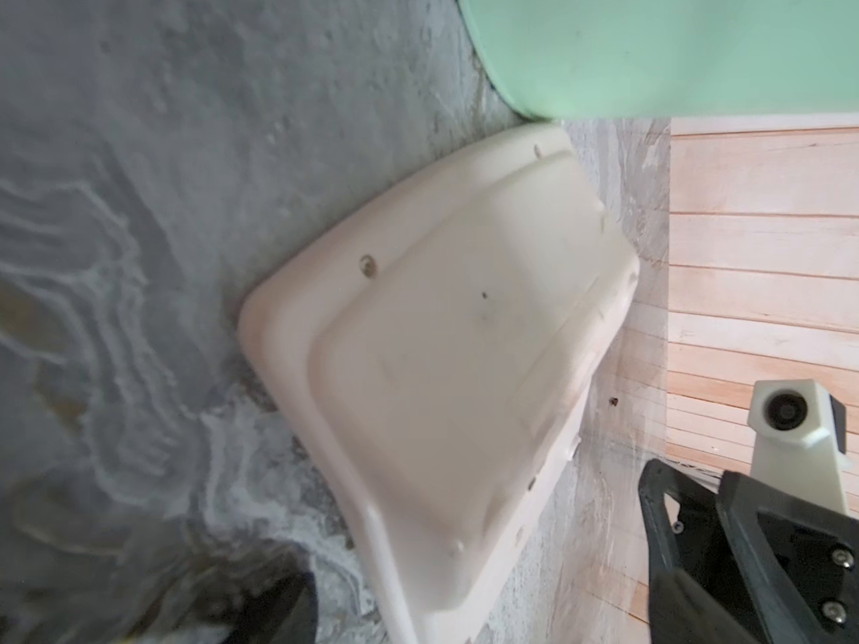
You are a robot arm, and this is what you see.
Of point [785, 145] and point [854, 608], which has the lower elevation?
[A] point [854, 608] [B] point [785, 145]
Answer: B
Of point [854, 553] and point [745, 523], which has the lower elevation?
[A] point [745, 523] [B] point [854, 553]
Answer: A
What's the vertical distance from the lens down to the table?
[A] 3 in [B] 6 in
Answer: A
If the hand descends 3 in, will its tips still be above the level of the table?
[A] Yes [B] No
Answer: B
